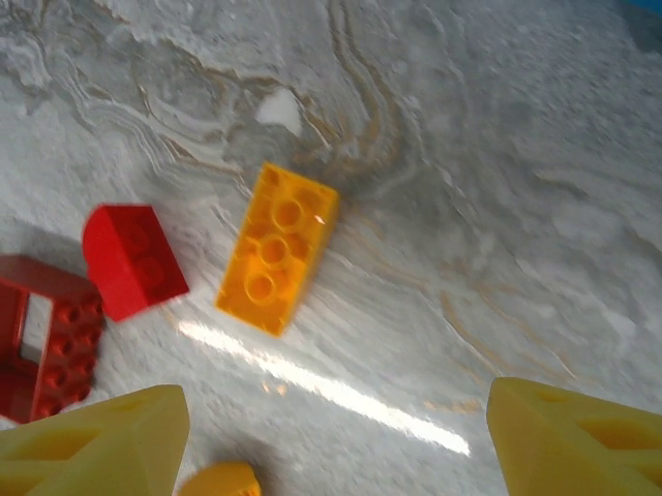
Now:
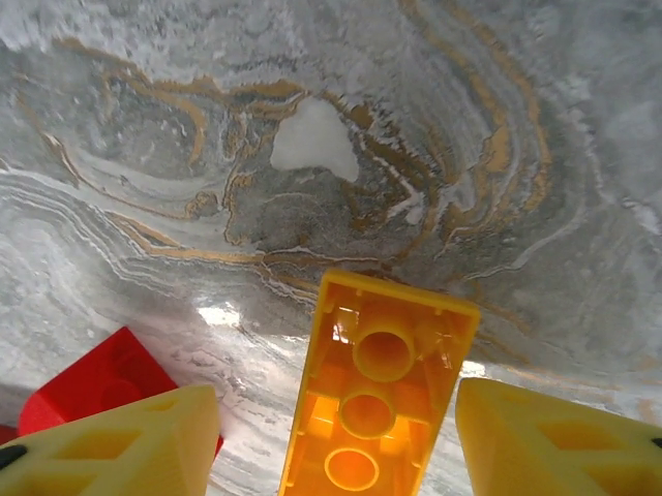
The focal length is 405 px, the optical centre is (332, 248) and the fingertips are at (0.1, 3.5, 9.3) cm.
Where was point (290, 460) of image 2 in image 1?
[227, 275]
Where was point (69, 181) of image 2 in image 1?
[144, 113]
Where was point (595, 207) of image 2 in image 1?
[420, 166]
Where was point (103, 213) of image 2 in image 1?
[157, 133]
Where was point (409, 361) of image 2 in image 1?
[301, 221]
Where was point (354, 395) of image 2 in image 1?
[270, 237]
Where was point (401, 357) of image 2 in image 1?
[298, 218]
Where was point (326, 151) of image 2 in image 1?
[285, 117]
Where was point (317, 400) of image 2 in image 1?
[249, 241]
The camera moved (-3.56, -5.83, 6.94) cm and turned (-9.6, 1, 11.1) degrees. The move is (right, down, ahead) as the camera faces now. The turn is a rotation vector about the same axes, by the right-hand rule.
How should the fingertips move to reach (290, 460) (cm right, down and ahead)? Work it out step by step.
Same point in image 1: (227, 275)
Lens distortion: small
Corrected for the turn = (227, 275) rotated by (9.6, -1, -11.1) degrees = (220, 228)
Parallax in y = 228 - 460 = -232 px
Pixels from centre = 228 - 248 = -20 px
Depth = (focal length * move down - pixels from centre * move ahead) / parallax = (405 * (-5.83) - (-20) * 6.94) / (-232) = (-2361.15 - (-138.8)) / (-232) = -2222.35 / (-232) = 9.6 cm
Right of the camera = (x - centre x) * depth / focal length = (290 - 332) * 9.6 / 405 = -1.0 cm
Down from the camera = (y - centre y) * depth / focal length = (460 - 248) * 9.6 / 405 = 5.0 cm
From the fingertips = (right, down, depth) - fingertips = (-1.0, 5.0, 9.6) - (0.1, 3.5, 9.3) = (-1.1, 1.5, 0.3) cm
Between the fingers? maybe
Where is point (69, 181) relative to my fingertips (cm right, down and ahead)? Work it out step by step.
Same point in image 1: (144, 113)
Lens distortion: small
Corrected for the turn = (144, 113) rotated by (9.6, -1, -11.1) degrees = (91, 75)
Parallax in y = 75 - 181 = -106 px
Pixels from centre = 75 - 248 = -173 px
Depth = (focal length * move down - pixels from centre * move ahead) / parallax = (405 * (-5.83) - (-173) * 6.94) / (-106) = (-2361.15 - (-1200.62)) / (-106) = -1160.53 / (-106) = 10.9 cm
Right of the camera = (x - centre x) * depth / focal length = (69 - 332) * 10.9 / 405 = -7.1 cm
Down from the camera = (y - centre y) * depth / focal length = (181 - 248) * 10.9 / 405 = -1.8 cm
From the fingertips = (right, down, depth) - fingertips = (-7.1, -1.8, 10.9) - (0.1, 3.5, 9.3) = (-7.2, -5.3, 1.6) cm
Between the fingers? no
